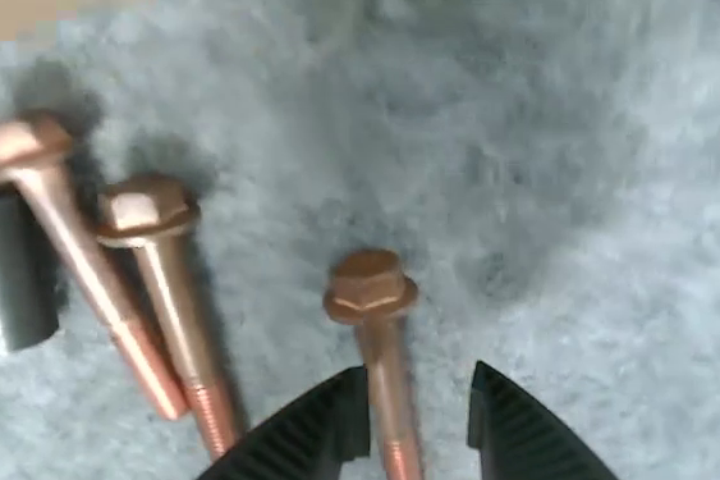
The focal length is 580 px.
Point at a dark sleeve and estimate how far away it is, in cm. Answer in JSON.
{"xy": [21, 280], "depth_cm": 11.9}
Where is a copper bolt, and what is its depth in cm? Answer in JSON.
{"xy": [379, 351], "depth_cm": 13.1}
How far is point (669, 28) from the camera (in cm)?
11.3
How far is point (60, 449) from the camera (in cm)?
15.4
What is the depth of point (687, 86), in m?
0.117
